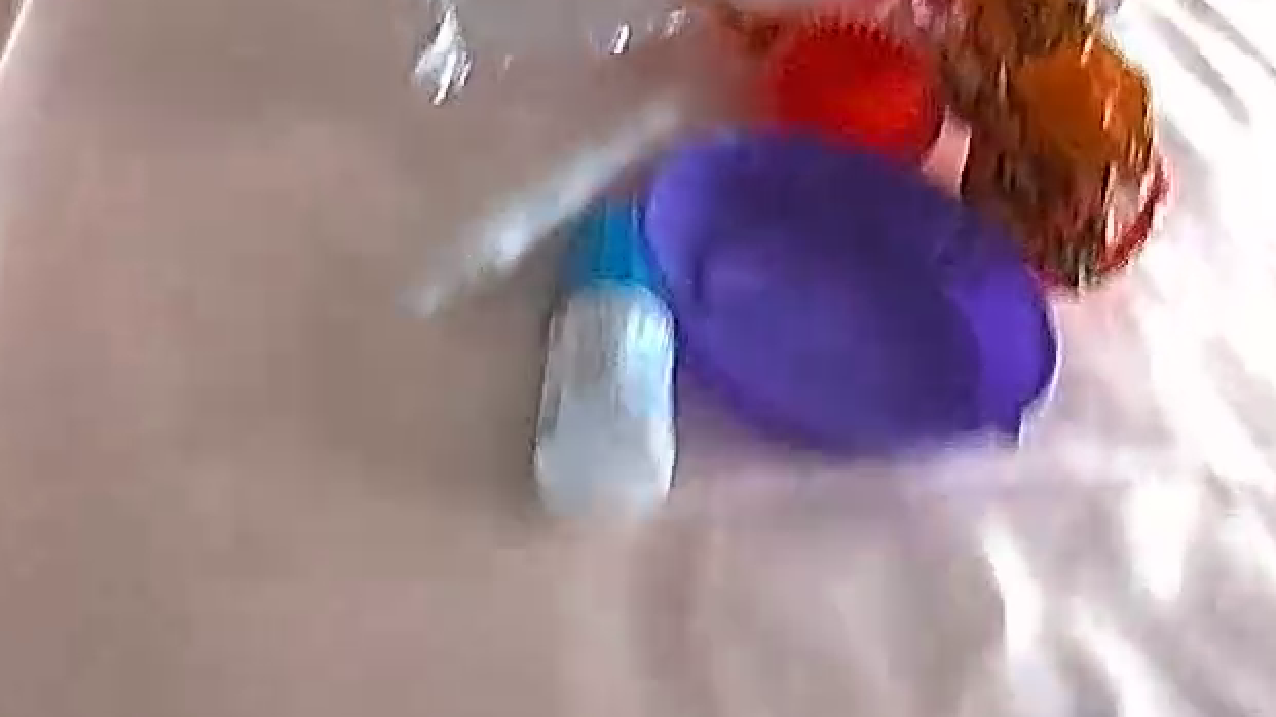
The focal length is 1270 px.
To reach the purple bowl near 843,288, which way would the small white-blue bottle need to slide across the image, right or left?
Right

Regarding the picture, is the red-orange snack wrapper down or up from the small white-blue bottle?
Up

So the gripper opens to 1.8 inches. Is the small white-blue bottle narrow enough for it? (yes/no)
Yes

With the purple bowl near 843,288 as reference, answer right or left: where is the red-orange snack wrapper in the image?
Right

Considering only the vertical axis of the image, is the red-orange snack wrapper down or up from the purple bowl near 843,288?
Up

